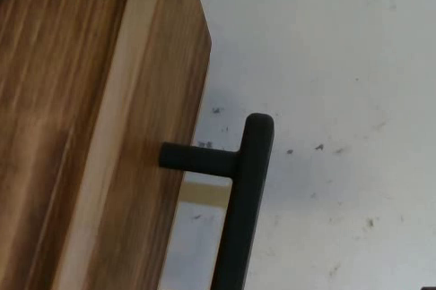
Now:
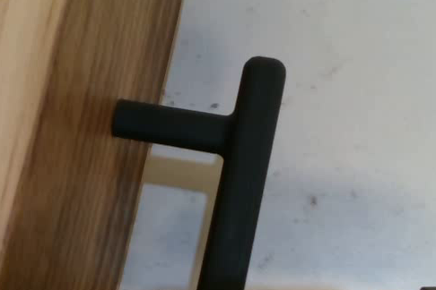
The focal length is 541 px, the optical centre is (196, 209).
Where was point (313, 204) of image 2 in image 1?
[371, 225]
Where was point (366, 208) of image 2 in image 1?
[412, 228]
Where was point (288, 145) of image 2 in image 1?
[350, 181]
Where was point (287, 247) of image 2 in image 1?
[351, 258]
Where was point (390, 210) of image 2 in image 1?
[431, 230]
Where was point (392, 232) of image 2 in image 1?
[433, 246]
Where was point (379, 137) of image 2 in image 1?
[421, 174]
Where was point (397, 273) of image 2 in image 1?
out of view
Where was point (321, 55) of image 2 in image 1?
[374, 112]
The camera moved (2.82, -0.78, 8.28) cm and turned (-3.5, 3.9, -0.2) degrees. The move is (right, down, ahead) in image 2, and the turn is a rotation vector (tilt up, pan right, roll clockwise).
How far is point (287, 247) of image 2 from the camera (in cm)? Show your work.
Match in image 1: (351, 258)
Lens distortion: small
Corrected for the turn = (351, 258) rotated by (3.5, -3.9, 0.2) degrees = (311, 225)
Disparity in x = 311 - 287 = 24 px
Pixels from centre = 311 - 196 = 115 px
Depth = (focal length · move right - pixels from centre · move ahead) / disparity = (541 · 2.82 - 115 · 8.28) / 24 = (1525.62 - 952.2) / 24 = 573.42 / 24 = 23.9 cm
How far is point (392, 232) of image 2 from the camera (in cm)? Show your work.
Match in image 1: (433, 246)
Lens distortion: small
Corrected for the turn = (433, 246) rotated by (3.5, -3.9, 0.2) degrees = (390, 213)
Disparity in y = 213 - 232 = -19 px
Pixels from centre = 213 - 209 = 4 px
Depth = (focal length · move down - pixels from centre · move ahead) / disparity = (541 · (-0.78) - 4 · 8.28) / (-19) = (-421.98 - 33.12) / (-19) = -455.1 / (-19) = 24.0 cm
